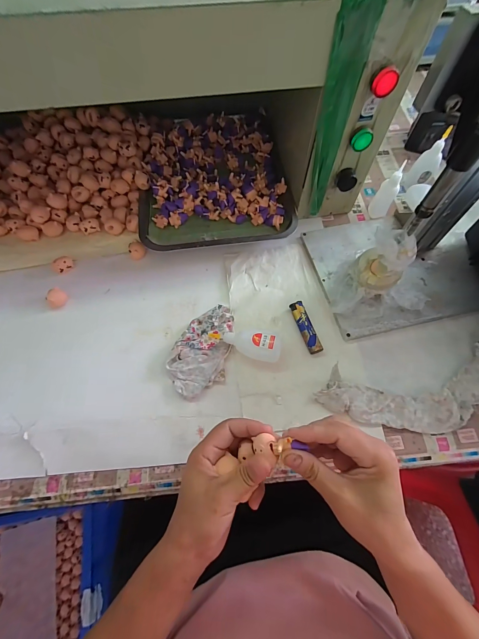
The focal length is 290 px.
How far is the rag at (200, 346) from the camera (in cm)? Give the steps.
Endpoints: (211, 308), (192, 400)
Physical size ≈ 13.2 cm
Size in the image = √((211 − 192)² + (400 − 308)²) = 94 px
Depth = focal length × physical size ÷ size in the image = 290 × 13.2 ÷ 94 = 40.7 cm
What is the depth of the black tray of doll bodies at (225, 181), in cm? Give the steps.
Endpoints: (138, 203), (294, 203)
Physical size ≈ 28.7 cm
Size in the image = 294 − 138 = 156 px
Depth = focal length × physical size ÷ size in the image = 290 × 28.7 ÷ 156 = 53.4 cm
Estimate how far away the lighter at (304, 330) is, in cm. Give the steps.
Endpoints: (294, 302), (317, 353)
Physical size ≈ 8.2 cm
Size in the image = √((317 − 294)² + (353 − 302)²) = 56 px
Depth = focal length × physical size ÷ size in the image = 290 × 8.2 ÷ 56 = 42.5 cm
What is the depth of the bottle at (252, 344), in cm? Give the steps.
Endpoints: (215, 336), (281, 346)
Physical size ≈ 9.3 cm
Size in the image = √((281 − 215)² + (346 − 336)²) = 67 px
Depth = focal length × physical size ÷ size in the image = 290 × 9.3 ÷ 67 = 40.3 cm
